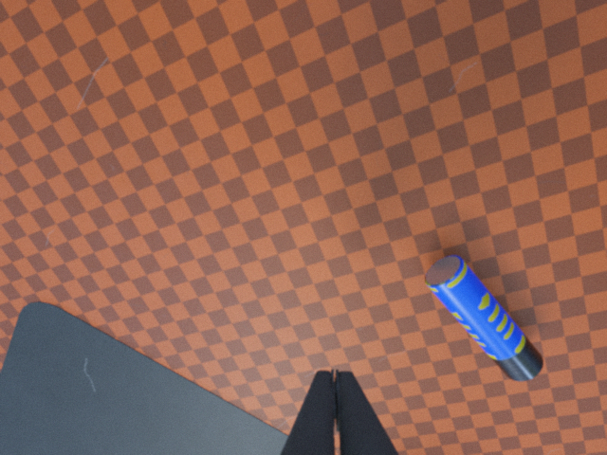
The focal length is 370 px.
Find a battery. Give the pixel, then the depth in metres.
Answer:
[484, 318], 0.121 metres

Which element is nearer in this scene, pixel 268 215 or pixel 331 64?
pixel 331 64

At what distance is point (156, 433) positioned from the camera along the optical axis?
191 millimetres

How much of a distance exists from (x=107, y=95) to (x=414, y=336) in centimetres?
14.1

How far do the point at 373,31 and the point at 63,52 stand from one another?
98mm

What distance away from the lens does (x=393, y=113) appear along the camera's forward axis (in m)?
0.113

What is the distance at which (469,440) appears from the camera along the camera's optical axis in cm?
16.3

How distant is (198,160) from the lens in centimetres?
12.8

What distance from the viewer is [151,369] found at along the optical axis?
17.2cm

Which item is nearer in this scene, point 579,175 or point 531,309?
point 579,175

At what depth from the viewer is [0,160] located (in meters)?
0.139

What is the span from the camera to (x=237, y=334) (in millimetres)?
157

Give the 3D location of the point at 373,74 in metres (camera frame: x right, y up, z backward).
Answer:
(0.021, 0.045, -0.109)

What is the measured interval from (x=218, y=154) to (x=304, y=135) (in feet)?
0.100

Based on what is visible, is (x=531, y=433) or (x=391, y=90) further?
(x=531, y=433)

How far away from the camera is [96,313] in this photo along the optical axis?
0.163 meters

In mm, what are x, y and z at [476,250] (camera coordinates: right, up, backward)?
(59, -8, -127)
